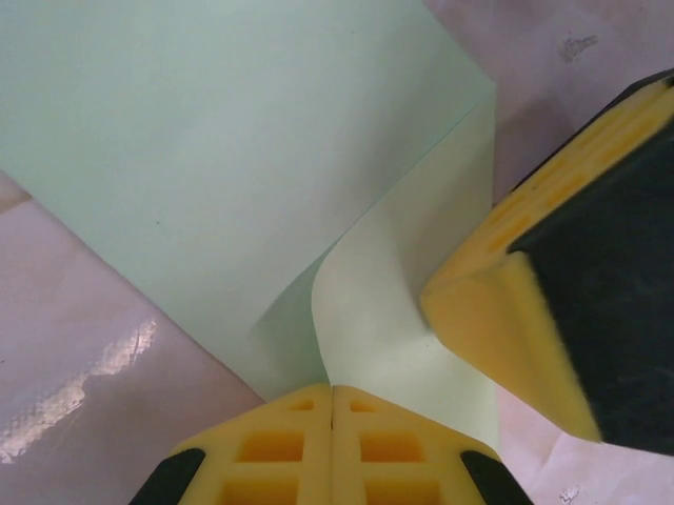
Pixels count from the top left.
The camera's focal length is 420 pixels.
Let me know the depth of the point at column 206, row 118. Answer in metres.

approx. 0.089 m

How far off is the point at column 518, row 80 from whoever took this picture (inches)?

approx. 4.3 in

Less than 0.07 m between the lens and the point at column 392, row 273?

nope

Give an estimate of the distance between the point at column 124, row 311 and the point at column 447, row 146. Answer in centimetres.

approx. 8.4 cm

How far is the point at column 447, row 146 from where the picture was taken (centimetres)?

approx. 10.4 cm

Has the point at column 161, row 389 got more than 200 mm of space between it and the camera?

nope

